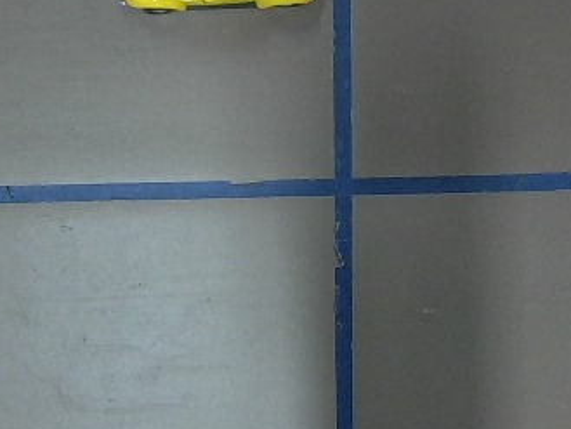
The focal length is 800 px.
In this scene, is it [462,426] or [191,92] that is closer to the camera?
[191,92]

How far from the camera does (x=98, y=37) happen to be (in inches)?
17.62

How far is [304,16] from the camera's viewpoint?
448 millimetres

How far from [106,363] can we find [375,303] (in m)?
0.16

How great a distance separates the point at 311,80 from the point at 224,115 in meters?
0.05

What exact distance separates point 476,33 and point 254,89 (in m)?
0.13

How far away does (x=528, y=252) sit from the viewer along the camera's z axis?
0.47 meters

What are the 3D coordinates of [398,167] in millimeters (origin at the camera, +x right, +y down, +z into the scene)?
(65, -27, 460)

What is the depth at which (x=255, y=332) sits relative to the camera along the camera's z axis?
47.3 cm

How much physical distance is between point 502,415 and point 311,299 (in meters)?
0.14

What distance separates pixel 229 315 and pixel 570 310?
0.20 meters

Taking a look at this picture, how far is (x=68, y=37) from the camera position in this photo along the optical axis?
44.7cm

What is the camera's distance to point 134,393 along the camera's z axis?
478 millimetres

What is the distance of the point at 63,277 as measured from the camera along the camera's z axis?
0.47 metres

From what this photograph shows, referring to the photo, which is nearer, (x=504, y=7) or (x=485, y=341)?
(x=504, y=7)

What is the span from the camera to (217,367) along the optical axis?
476 millimetres

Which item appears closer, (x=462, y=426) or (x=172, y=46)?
(x=172, y=46)

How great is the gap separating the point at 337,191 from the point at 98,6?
169 millimetres

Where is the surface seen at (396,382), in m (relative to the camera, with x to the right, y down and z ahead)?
(0.066, 0.100, 0.479)

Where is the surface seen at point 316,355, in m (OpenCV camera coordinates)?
(0.018, 0.083, 0.476)

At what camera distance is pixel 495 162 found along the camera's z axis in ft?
1.51
